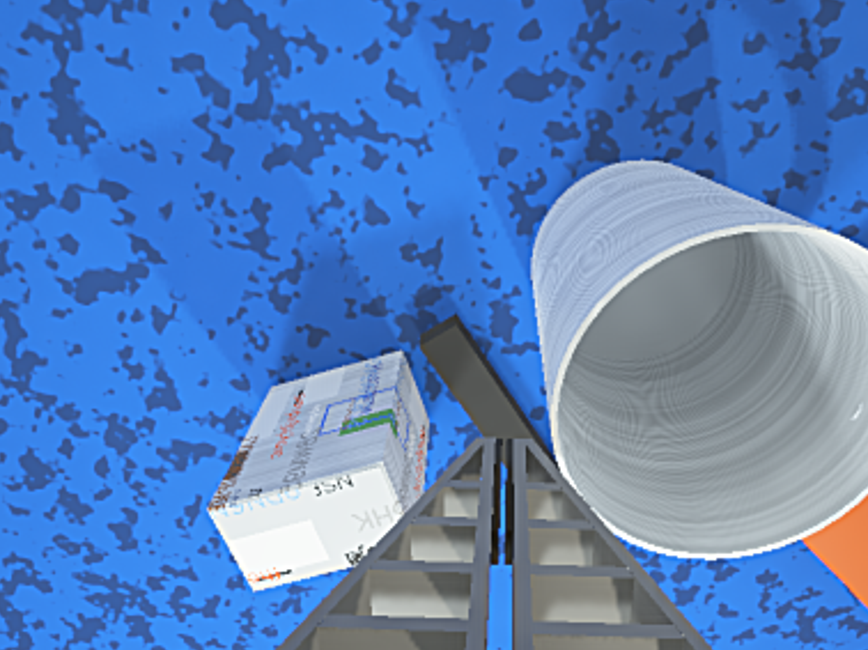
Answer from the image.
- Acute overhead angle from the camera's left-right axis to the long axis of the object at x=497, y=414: 57°
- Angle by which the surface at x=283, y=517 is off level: 0°
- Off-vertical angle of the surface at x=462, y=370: 90°
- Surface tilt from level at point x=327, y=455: 90°
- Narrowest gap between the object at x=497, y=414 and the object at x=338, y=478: 8mm
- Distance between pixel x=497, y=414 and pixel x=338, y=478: 74mm
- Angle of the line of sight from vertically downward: 22°
